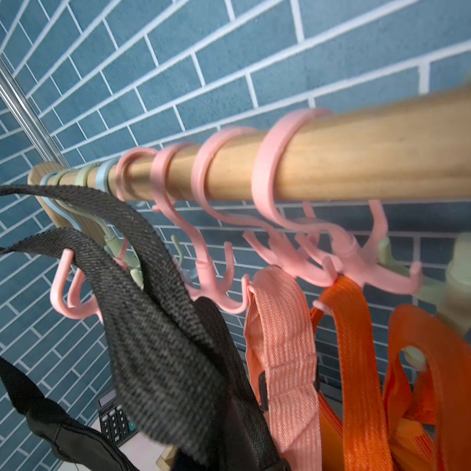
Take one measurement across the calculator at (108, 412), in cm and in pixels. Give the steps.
Real span ~ 14.3 cm
Endpoints: (99, 395), (125, 441)
Span in the image = sqrt((125 - 99)**2 + (441 - 395)**2) = 53 px
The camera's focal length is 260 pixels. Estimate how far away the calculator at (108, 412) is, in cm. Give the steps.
Depth = focal length * real span / span in the image = 260 * 14.3 / 53 = 70.2 cm
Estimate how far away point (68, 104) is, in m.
0.511
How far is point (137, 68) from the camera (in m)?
0.367
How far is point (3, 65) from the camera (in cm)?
55.8
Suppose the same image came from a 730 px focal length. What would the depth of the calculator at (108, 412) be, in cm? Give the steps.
Depth = focal length * real span / span in the image = 730 * 14.3 / 53 = 197.0 cm
